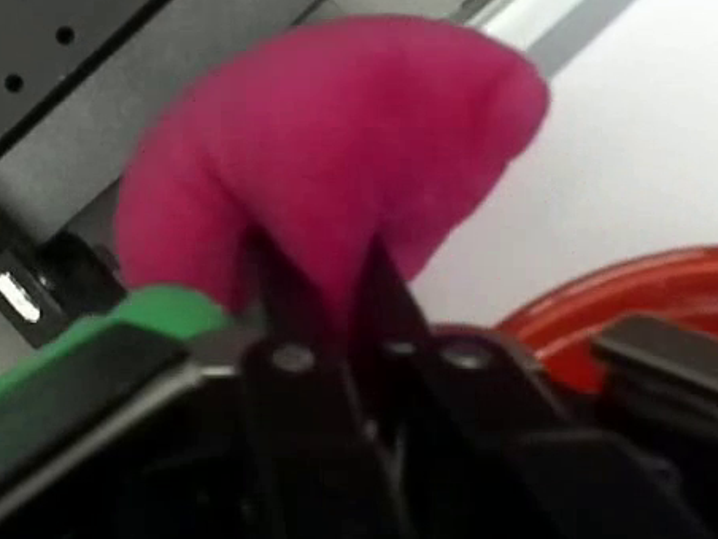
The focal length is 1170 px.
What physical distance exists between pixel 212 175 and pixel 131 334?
0.151 feet

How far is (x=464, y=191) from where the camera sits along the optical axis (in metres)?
0.171

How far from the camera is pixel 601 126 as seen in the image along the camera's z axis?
30.7cm

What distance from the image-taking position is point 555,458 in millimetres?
109

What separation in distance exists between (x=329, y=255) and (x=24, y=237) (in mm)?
289

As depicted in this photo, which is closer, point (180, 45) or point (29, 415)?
point (29, 415)

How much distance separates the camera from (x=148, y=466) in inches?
4.58

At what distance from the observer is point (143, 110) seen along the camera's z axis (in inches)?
16.52

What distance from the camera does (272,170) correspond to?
0.160 meters

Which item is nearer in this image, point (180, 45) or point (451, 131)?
point (451, 131)

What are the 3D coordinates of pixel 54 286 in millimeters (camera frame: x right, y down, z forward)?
(-104, 7, 393)

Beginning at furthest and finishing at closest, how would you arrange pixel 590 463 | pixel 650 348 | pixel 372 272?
pixel 372 272 > pixel 650 348 > pixel 590 463

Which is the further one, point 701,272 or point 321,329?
point 701,272

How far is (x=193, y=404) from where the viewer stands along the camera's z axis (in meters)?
0.120

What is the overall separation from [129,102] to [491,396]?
31.8 centimetres

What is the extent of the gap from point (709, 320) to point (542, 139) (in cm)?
6.6

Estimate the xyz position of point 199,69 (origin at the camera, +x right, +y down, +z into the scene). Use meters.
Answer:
(-0.058, -0.073, 0.419)

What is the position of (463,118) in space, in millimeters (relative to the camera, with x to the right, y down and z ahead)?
(14, -21, 168)

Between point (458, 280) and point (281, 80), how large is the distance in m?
0.149

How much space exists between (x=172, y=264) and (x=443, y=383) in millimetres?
58

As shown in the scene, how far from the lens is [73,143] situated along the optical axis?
41.8 cm

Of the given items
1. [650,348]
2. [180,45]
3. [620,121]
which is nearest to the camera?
[650,348]

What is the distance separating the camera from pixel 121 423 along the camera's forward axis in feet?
0.363
